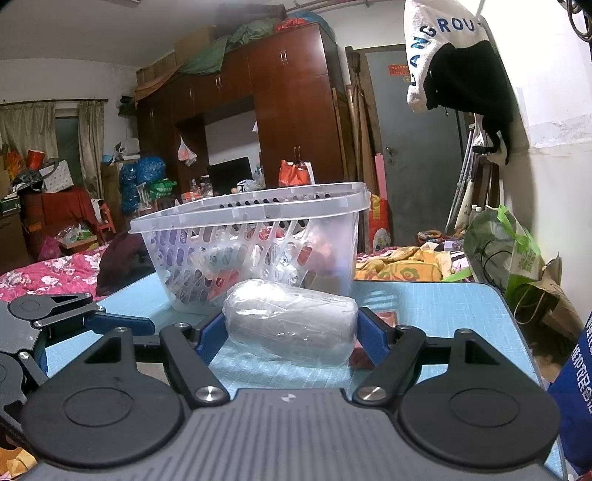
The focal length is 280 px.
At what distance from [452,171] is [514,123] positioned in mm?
1492

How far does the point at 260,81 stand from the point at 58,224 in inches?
101.84

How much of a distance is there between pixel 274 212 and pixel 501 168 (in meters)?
1.36

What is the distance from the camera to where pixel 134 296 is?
16.05 inches

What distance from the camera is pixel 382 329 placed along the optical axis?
0.323 feet

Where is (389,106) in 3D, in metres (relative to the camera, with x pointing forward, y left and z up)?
(2.182, -0.881, 1.297)

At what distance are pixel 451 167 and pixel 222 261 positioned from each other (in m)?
2.50

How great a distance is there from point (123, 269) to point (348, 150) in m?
2.03

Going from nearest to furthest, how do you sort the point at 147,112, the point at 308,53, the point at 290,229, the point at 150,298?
the point at 290,229 < the point at 150,298 < the point at 308,53 < the point at 147,112

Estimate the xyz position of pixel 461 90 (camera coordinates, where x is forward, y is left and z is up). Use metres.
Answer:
(0.803, -0.661, 0.617)

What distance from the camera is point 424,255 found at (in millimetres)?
1052

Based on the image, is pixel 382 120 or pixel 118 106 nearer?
pixel 382 120

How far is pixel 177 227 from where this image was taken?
0.895 feet

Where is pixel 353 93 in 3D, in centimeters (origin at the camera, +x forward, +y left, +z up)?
(237.3, -59.1, 151.4)

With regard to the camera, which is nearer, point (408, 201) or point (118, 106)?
point (408, 201)

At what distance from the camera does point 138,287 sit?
1.482 ft

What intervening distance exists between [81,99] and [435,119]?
434.4 centimetres

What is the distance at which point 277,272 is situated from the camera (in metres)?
0.27

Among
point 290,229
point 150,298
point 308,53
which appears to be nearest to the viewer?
point 290,229

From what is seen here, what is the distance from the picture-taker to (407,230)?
244.4 cm

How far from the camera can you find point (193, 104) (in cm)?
267.1

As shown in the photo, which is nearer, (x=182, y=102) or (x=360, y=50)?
(x=360, y=50)

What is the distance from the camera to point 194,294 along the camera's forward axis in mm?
317
